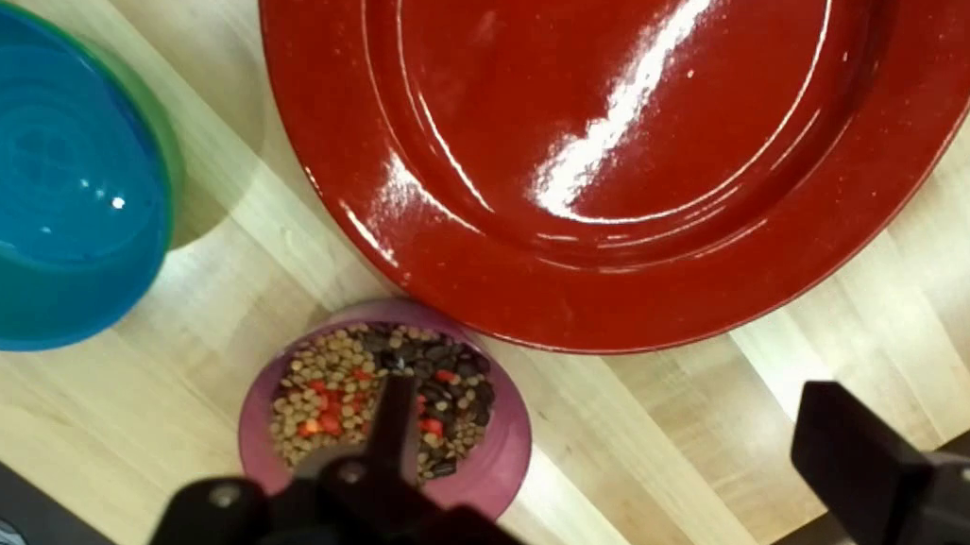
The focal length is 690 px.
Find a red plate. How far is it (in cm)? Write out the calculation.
Location: (678, 149)
Edge pixels: (305, 171), (930, 171)
Span in pixels = 930 − 305 = 625 px
True span ≈ 23.0 cm
Distance = focal length × true span ÷ span in pixels = 690 × 23.0 ÷ 625 = 25.4 cm
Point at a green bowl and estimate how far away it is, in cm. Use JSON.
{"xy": [18, 186], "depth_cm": 26.0}
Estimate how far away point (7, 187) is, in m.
0.260
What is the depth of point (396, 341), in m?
0.294
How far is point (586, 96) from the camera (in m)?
0.265
